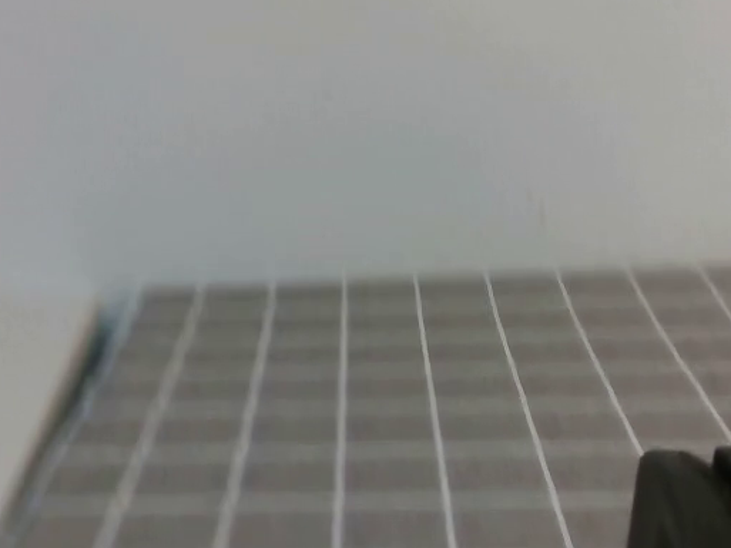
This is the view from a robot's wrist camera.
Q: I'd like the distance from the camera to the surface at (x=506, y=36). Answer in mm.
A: approximately 529 mm
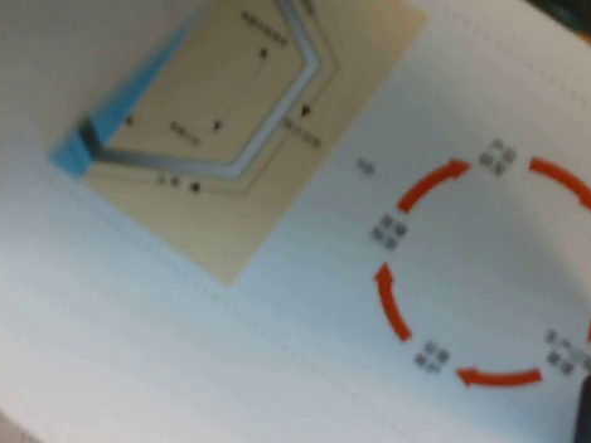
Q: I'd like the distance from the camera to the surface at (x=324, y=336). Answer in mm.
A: approximately 146 mm
